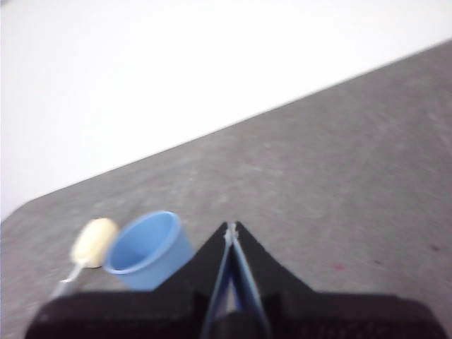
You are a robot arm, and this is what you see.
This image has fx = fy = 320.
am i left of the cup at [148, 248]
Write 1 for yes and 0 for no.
0
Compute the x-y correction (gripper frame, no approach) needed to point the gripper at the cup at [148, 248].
left 9.2 cm, then down 14.1 cm
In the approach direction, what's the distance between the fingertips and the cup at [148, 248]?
18.5 cm
